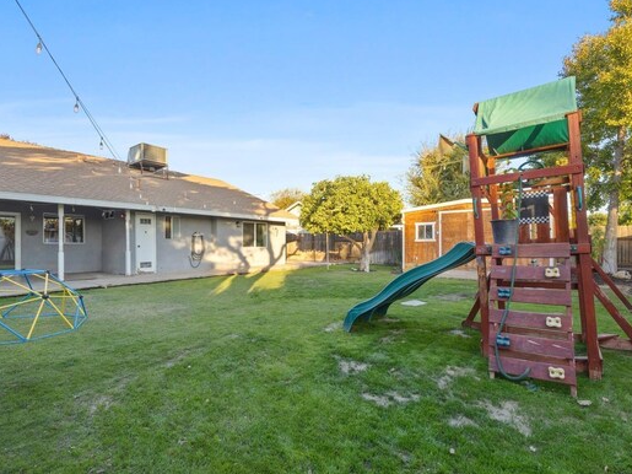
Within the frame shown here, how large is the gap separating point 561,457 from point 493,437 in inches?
14.8

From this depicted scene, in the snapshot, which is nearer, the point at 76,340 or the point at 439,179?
the point at 76,340

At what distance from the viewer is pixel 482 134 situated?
396 cm

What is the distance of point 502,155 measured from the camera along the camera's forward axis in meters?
4.78

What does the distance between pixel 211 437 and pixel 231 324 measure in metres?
3.16

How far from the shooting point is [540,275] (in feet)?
11.5

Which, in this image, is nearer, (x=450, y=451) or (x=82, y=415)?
(x=450, y=451)

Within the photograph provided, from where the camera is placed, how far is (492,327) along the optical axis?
3.51 m

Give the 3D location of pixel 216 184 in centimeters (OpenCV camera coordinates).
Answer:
(-521, -273, 1864)

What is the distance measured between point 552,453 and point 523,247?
202cm

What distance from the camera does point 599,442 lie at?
7.75ft

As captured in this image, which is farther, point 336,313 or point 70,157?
point 70,157

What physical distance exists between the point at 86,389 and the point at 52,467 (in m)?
1.17

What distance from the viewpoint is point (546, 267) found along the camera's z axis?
3.50 metres

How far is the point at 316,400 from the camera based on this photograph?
116 inches

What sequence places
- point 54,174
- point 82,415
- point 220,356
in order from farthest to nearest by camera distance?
point 54,174 → point 220,356 → point 82,415

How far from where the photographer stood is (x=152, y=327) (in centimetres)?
540

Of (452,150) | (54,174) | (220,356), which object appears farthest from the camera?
(452,150)

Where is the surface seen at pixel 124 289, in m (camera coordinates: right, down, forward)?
(-5.18, 1.41, 9.50)

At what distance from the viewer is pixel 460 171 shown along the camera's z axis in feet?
68.7

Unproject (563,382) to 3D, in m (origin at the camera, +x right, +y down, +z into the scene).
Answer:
(2.14, 1.26, 3.09)

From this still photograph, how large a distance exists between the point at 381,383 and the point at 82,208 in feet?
40.8

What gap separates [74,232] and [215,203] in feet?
16.6
